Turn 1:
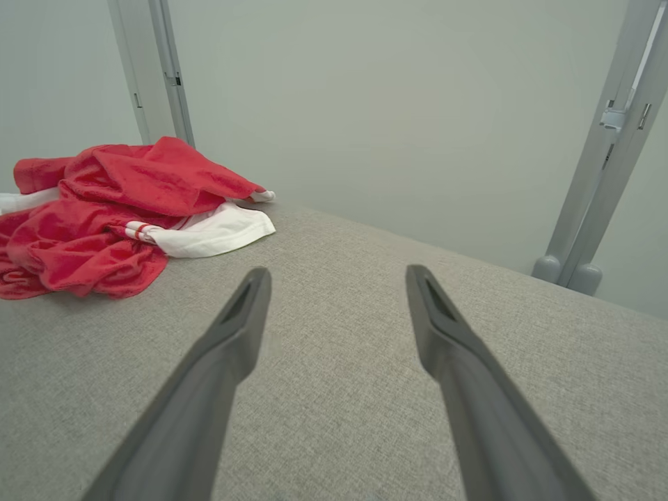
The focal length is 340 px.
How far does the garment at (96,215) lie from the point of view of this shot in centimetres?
31.0 cm from the camera.

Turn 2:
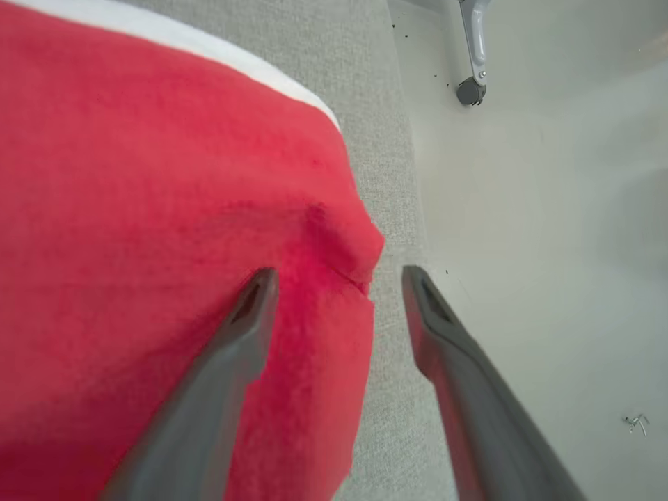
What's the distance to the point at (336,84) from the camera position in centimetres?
About 19.1 cm from the camera.

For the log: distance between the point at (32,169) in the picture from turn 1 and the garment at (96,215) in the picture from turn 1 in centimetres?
About 10.7 cm.

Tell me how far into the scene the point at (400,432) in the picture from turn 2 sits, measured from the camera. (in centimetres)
I'd estimate 18.3 cm.

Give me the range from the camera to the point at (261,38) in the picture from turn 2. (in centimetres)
About 16.3 cm from the camera.

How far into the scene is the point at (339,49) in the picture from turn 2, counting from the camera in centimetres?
Roughly 20.0 cm from the viewpoint.

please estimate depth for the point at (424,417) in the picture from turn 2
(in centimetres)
Somewhere near 19.2 cm.

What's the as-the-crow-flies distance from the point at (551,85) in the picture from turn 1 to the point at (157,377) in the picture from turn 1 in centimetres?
The distance is about 58.6 cm.

